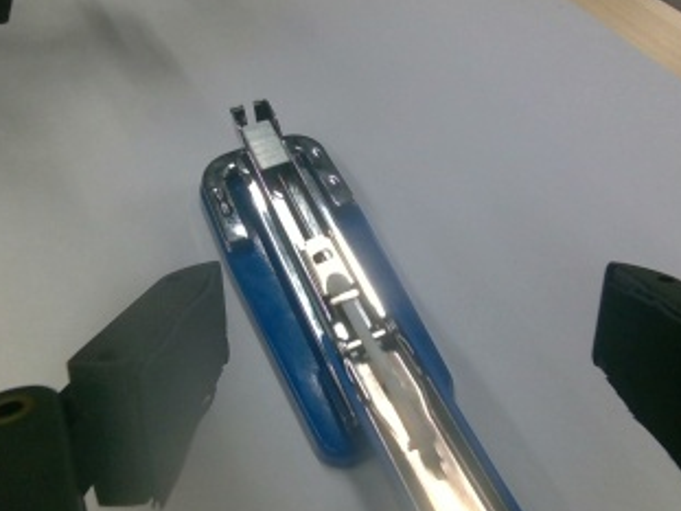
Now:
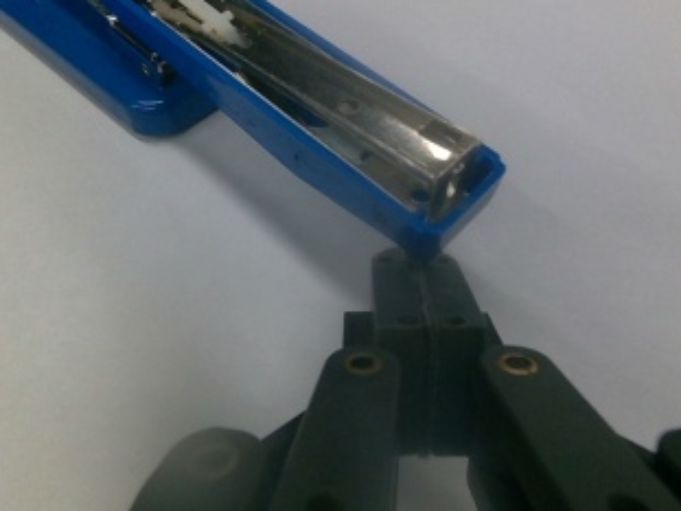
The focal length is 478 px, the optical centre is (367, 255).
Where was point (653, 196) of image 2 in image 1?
out of view
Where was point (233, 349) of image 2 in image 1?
out of view
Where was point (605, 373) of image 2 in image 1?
out of view
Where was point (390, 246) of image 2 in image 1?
out of view
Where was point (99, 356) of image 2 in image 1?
out of view
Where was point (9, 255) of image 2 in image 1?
out of view
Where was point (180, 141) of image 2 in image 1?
[352, 472]
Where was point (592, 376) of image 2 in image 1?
out of view
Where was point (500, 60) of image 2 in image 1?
out of view
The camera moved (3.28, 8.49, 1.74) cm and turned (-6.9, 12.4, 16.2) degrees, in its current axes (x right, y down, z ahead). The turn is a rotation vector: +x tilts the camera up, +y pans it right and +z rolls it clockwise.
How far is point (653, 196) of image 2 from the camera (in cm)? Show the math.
Match in image 1: out of view, so can't triangulate
Depth by eye: about 13.7 cm
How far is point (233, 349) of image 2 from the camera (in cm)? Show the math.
Match in image 1: out of view, so can't triangulate
Depth by eye: about 10.8 cm
